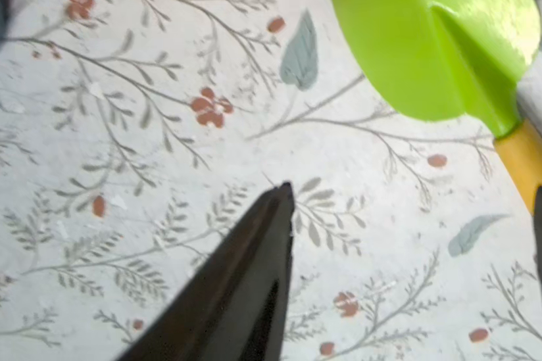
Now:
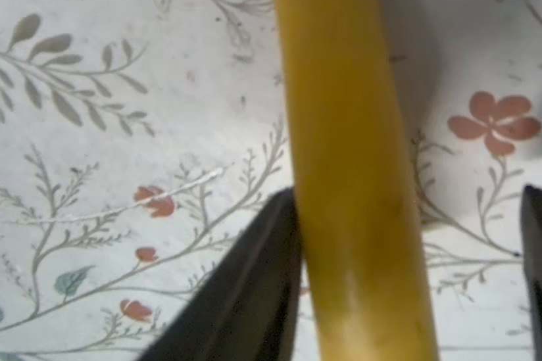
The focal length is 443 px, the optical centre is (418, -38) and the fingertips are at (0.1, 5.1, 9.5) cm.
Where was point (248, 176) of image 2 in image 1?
[410, 288]
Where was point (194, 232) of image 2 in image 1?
[365, 330]
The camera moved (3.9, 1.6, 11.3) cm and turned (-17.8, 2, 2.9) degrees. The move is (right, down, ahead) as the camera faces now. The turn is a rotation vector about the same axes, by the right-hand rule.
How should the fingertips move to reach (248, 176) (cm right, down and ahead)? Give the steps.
In image 1: (410, 288)
Lens distortion: small
Without the rotation = (410, 288) rotated by (17.8, -2, -2.9) degrees = (408, 111)
Disparity in x = 408 - 248 = 160 px
Pixels from centre = 408 - 418 = -10 px
Depth = (focal length * move right - pixels from centre * move ahead) / disparity = (443 * 3.9 - (-10) * 11.3) / 160 = (1727.7 - (-113)) / 160 = 1840.7 / 160 = 11.5 cm
Right of the camera ≈ -4.4 cm
Down from the camera ≈ 5.2 cm
Offset = (right, down, depth) - fingertips = (-4.4, 5.2, 11.5) - (0.1, 5.1, 9.5) = (-4.5, 0.1, 2.0) cm
Would closing now pinch that exact spot? no
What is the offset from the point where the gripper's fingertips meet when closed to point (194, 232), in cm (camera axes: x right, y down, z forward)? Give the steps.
In image 1: (365, 330)
Lens distortion: small
Without the rotation = (365, 330) rotated by (17.8, -2, -2.9) degrees = (372, 143)
Disparity in x = 372 - 194 = 178 px
Pixels from centre = 372 - 418 = -46 px
Depth = (focal length * move right - pixels from centre * move ahead) / disparity = (443 * 3.9 - (-46) * 11.3) / 178 = (1727.7 - (-519.8)) / 178 = 2247.5 / 178 = 12.6 cm
Right of the camera ≈ -6.4 cm
Down from the camera ≈ 7.2 cm
Offset = (right, down, depth) - fingertips = (-6.4, 7.2, 12.6) - (0.1, 5.1, 9.5) = (-6.5, 2.1, 3.1) cm
Would closing now pinch that exact spot? no
